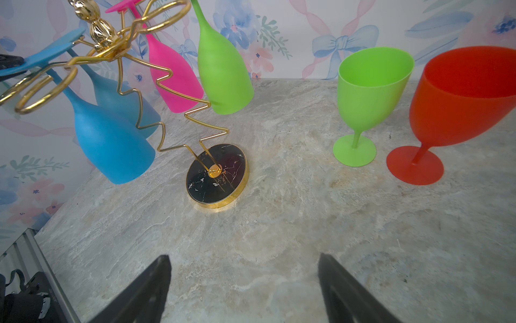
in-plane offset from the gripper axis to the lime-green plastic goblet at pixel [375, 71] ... 19.9 cm to the right; 7.9 cm up
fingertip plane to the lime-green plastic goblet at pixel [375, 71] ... 23.2 cm
